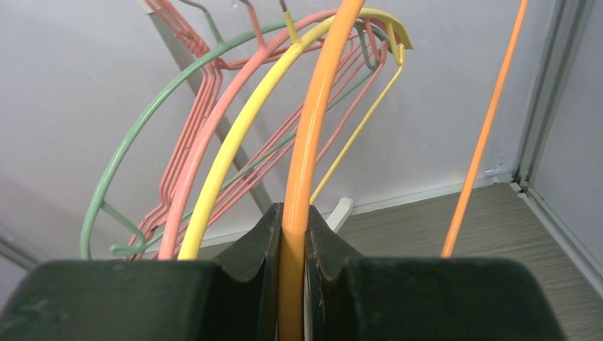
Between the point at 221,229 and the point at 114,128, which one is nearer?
the point at 114,128

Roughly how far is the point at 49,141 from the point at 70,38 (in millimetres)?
217

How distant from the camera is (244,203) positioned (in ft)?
2.243

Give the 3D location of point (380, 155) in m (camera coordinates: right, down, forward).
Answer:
(0.165, -0.038, 0.610)

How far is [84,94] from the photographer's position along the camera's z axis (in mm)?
505

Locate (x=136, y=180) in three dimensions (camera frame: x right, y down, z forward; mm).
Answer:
(-332, 12, 629)

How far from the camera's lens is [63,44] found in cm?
45.3

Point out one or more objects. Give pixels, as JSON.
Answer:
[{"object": "orange hanger", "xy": [313, 142]}]

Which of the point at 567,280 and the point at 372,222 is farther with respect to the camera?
the point at 372,222

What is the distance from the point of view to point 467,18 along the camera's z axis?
1.477ft

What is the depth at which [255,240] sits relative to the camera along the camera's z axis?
9.6 centimetres

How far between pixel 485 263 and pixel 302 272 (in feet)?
0.255

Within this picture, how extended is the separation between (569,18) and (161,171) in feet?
2.336

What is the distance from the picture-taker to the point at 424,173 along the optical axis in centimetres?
64.6

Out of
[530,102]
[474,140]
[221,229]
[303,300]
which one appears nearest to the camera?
[303,300]

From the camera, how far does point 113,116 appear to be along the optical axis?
0.533m

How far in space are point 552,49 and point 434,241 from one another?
362 millimetres

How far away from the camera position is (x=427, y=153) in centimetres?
61.2
